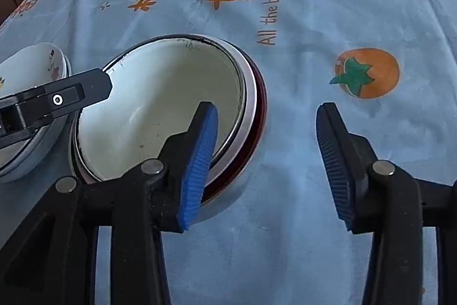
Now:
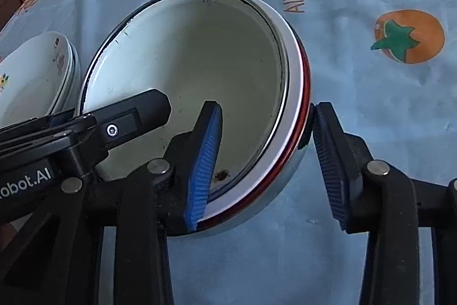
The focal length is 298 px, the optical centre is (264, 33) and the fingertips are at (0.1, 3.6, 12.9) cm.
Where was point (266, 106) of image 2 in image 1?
[226, 130]
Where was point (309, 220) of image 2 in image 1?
[260, 227]
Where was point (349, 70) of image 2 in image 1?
[307, 101]
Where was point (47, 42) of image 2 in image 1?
[43, 53]
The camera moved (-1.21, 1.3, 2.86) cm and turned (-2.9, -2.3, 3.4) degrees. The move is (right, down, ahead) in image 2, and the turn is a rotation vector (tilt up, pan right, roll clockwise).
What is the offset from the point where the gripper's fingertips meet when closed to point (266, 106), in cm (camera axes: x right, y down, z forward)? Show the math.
In image 1: (226, 130)
Lens distortion: too large to triangulate
Estimated depth ~ 13.5 cm
Right of the camera = (x - centre x) * depth / focal length = (266 - 264) * 13.5 / 298 = 0.1 cm
Down from the camera = (y - centre y) * depth / focal length = (106 - 33) * 13.5 / 298 = 3.3 cm
From the fingertips = (right, down, depth) - fingertips = (0.1, 3.3, 13.5) - (0.1, 3.6, 12.9) = (0.0, -0.3, 0.6) cm
Between the fingers? maybe
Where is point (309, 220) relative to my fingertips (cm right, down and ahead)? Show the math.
In image 1: (260, 227)
Lens distortion: too large to triangulate
Estimated depth ~ 12.6 cm
Right of the camera ~ 2.2 cm
Down from the camera ~ 9.3 cm
From the fingertips = (right, down, depth) - fingertips = (2.2, 9.3, 12.6) - (0.1, 3.6, 12.9) = (2.1, 5.7, -0.3) cm
Between the fingers? no
